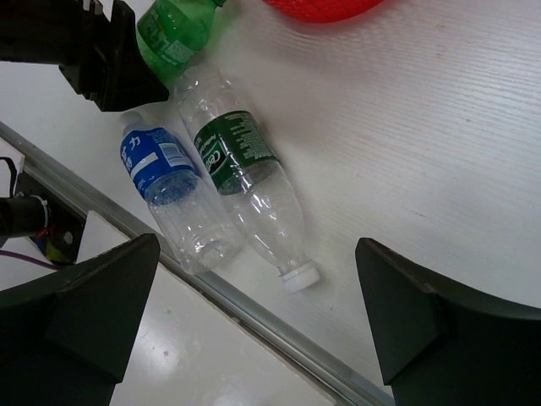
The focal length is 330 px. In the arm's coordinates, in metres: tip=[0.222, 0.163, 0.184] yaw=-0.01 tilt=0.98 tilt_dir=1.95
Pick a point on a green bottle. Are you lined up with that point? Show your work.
Green bottle: at (173, 29)
Going straight down, the gripper lands at: (357, 225)
Error right in the picture ≈ -0.166 m
Error up in the picture ≈ 0.189 m
Picture right, in the arm's axes = (cos(yaw), sin(yaw)) = (cos(-0.01), sin(-0.01)) = (1.000, -0.010)
Picture up, in the arm's axes = (-sin(yaw), cos(yaw)) = (0.010, 1.000)
Move = error right × picture right + error up × picture up = -0.166 × (1.000, -0.010) + 0.189 × (0.010, 1.000) = (-0.164, 0.191) m
Goal = tip + move = (0.222, 0.163) + (-0.164, 0.191) = (0.058, 0.354) m
Distance to move = √((-0.164)² + 0.191²) = 0.252 m
Lined up (within 0.02 m)? 0.252 ≥ 0.02, so no
